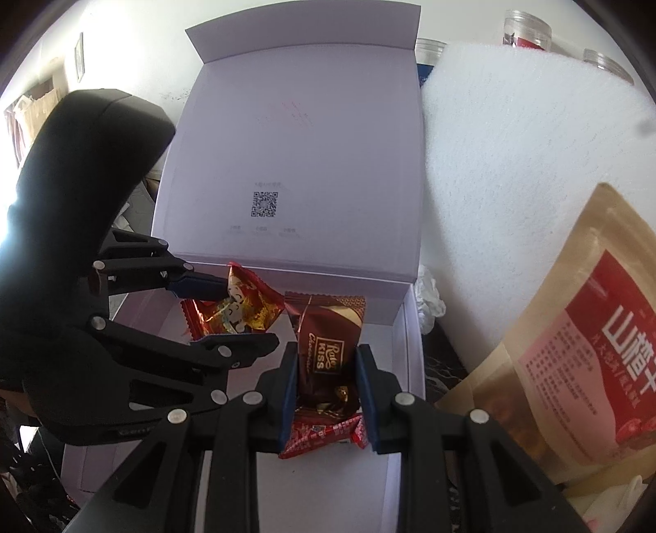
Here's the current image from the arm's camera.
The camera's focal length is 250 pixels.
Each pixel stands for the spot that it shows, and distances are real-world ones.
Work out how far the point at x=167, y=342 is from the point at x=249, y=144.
15.6 centimeters.
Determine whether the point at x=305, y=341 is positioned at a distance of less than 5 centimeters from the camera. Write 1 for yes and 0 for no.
0
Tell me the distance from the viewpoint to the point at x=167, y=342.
8.9 centimeters.
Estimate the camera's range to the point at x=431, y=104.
15.0 centimeters.
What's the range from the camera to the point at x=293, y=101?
16.5 centimeters.
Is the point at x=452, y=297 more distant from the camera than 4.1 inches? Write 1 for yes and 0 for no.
1
